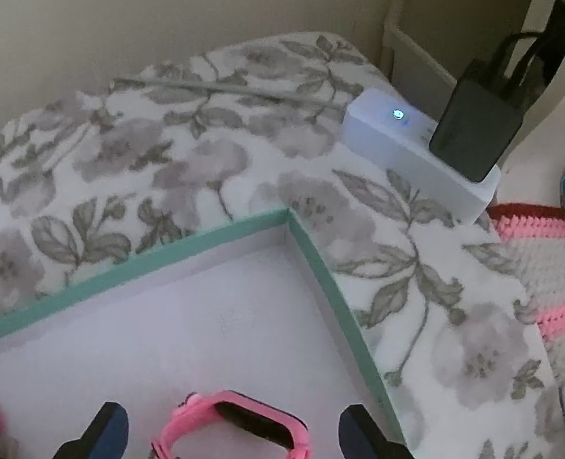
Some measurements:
the surface at (451, 405) depth estimate (centimetres) = 15.3
the surface at (41, 357) observed depth (centimetres) = 15.2
the surface at (93, 126) z-depth (centimetres) = 26.1
distance camera to the surface at (326, 53) (centimetres) = 32.6
